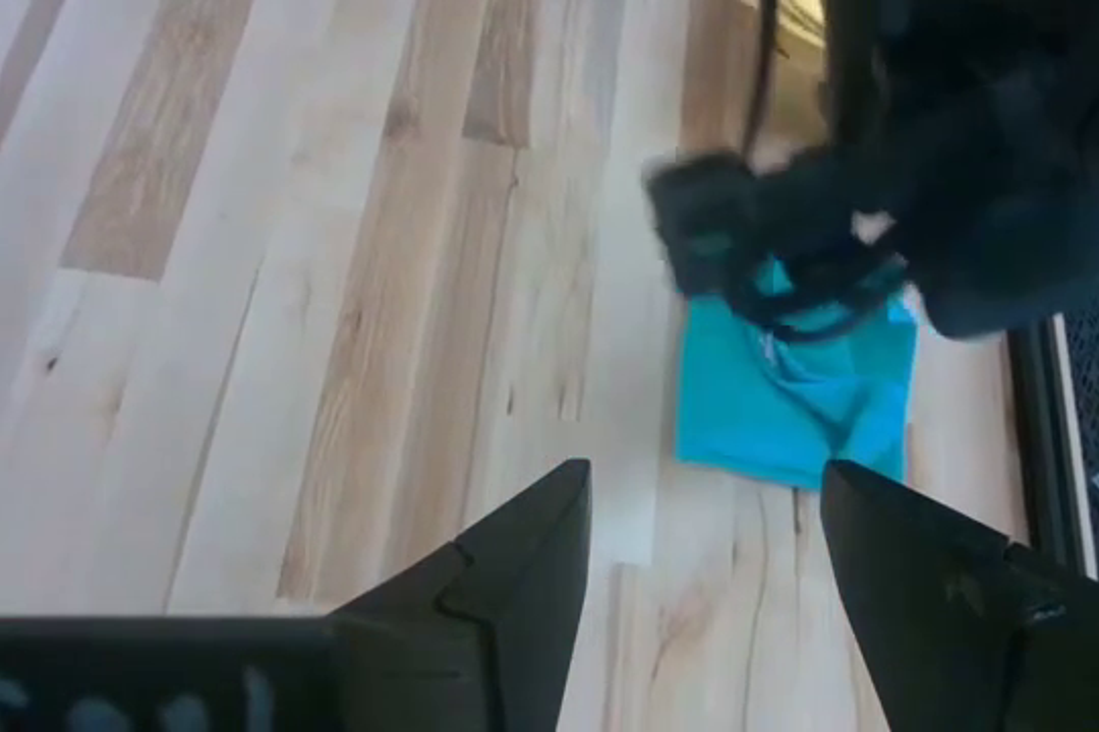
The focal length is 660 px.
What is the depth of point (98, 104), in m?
0.348
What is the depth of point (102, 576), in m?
0.289
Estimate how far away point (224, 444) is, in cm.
31.4
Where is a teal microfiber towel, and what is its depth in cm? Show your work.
Pixel: (786, 405)
Edges: (678, 393), (908, 393)
Size in the image = 908 - 678 = 230 px
Actual size ~ 13.0 cm
Depth = focal length * actual size / size in the image = 660 * 13.0 / 230 = 37.3 cm
